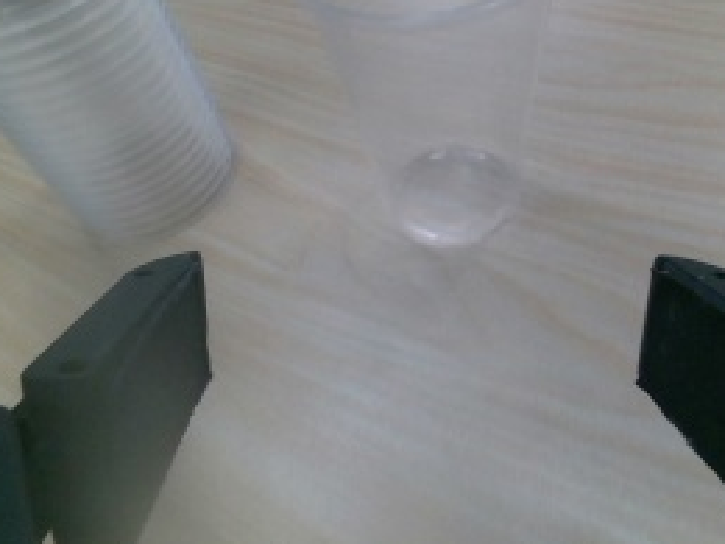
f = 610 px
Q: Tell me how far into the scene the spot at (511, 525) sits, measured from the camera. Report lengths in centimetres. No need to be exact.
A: 15
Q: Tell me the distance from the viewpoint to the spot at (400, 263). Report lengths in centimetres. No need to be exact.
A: 21
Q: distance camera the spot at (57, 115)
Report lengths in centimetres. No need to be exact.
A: 18
